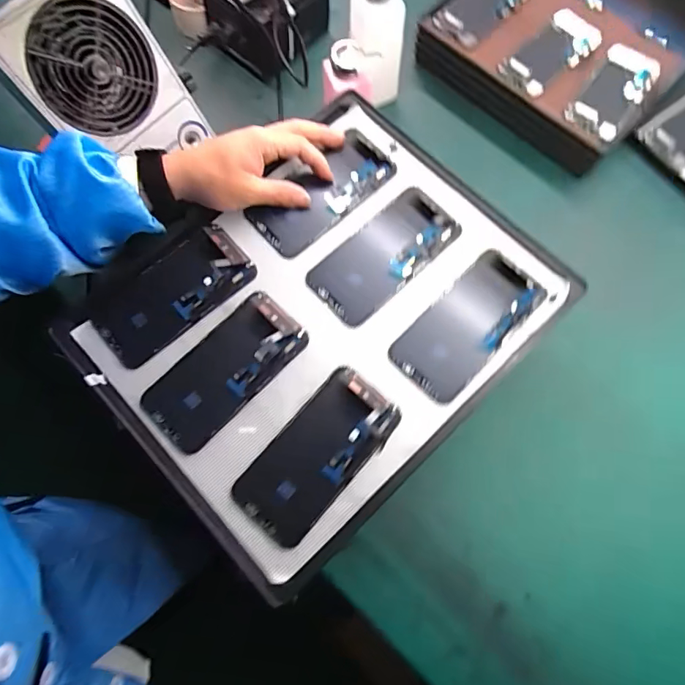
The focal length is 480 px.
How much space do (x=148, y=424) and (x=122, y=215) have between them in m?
0.181

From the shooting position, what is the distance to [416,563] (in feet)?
1.707

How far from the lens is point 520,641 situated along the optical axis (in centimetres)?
50.3

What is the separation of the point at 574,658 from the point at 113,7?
80.7 centimetres

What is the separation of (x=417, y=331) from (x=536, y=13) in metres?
0.545

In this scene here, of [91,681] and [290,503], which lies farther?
[91,681]

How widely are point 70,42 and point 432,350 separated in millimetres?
465

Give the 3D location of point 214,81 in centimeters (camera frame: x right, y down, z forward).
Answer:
(-19.5, -39.9, 72.9)

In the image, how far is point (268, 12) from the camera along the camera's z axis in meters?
0.618

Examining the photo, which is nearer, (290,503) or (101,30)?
(290,503)

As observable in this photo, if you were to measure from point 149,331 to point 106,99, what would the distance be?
0.863 ft

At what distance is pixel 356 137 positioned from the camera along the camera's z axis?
1.569ft

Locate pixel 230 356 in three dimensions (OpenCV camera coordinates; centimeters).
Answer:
(-10.0, 1.2, 42.7)

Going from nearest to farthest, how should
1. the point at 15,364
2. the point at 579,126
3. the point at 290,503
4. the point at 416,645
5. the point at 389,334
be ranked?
the point at 290,503, the point at 389,334, the point at 416,645, the point at 579,126, the point at 15,364

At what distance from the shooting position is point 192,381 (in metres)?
0.424

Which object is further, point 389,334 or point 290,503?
point 389,334

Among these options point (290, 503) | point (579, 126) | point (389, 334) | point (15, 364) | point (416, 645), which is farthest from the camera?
point (15, 364)

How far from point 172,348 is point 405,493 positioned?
301mm

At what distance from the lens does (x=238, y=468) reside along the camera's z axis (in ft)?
1.311

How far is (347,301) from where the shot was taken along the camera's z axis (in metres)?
0.440

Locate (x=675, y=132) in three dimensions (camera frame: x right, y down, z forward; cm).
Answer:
(45.3, -28.6, 64.9)

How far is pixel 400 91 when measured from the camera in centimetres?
69.9

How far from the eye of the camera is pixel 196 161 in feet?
1.368
